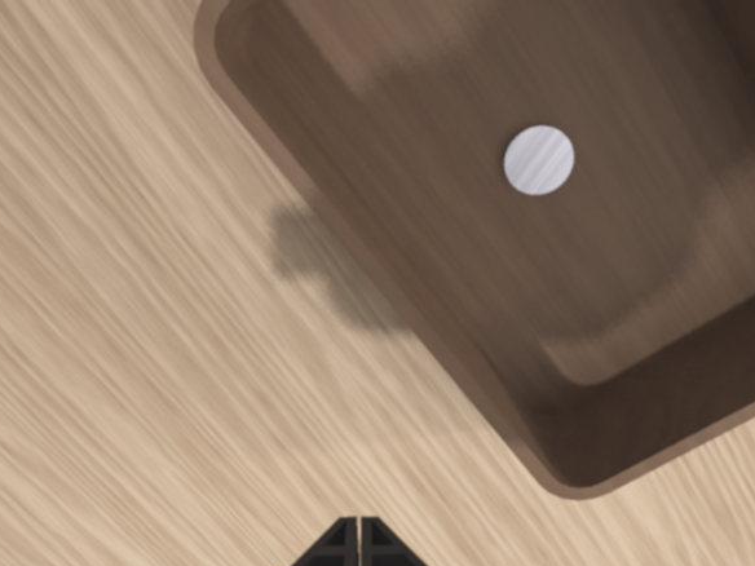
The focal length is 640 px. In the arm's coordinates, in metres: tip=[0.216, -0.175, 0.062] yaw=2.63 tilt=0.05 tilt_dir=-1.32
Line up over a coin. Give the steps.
Coin: at (538, 159)
Spot straight below the gripper: (370, 374)
Offset right in the picture: about 0.048 m
Offset up in the picture: about 0.070 m
Picture right, in the arm's axes = (cos(yaw), sin(yaw)) = (cos(2.63), sin(2.63)) = (-0.872, 0.490)
Picture up, in the arm's axes = (-sin(yaw), cos(yaw)) = (-0.490, -0.872)
Move = offset right * picture right + offset up * picture up = 0.048 * (-0.872, 0.490) + 0.070 * (-0.490, -0.872) = (-0.076, -0.038) m
Target = tip + move = (0.216, -0.175) + (-0.076, -0.038) = (0.140, -0.213) m
Length of the move = sqrt((-0.076)^2 + (-0.038)^2) = 0.085 m
Lined up before moving (within 0.02 m)? 0.085 >= 0.02, so no
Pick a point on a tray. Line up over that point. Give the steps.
Tray: at (656, 229)
Spot straight below the gripper: (370, 374)
Offset right in the picture: about 0.084 m
Offset up in the picture: about 0.049 m
Picture right, in the arm's axes = (cos(yaw), sin(yaw)) = (cos(2.63), sin(2.63)) = (-0.872, 0.490)
Picture up, in the arm's axes = (-sin(yaw), cos(yaw)) = (-0.490, -0.872)
Move = offset right * picture right + offset up * picture up = 0.084 * (-0.872, 0.490) + 0.049 * (-0.490, -0.872) = (-0.097, -0.002) m
Target = tip + move = (0.216, -0.175) + (-0.097, -0.002) = (0.119, -0.177) m
Length of the move = sqrt((-0.097)^2 + (-0.002)^2) = 0.097 m
Lined up before moving (within 0.02 m)? 0.097 >= 0.02, so no
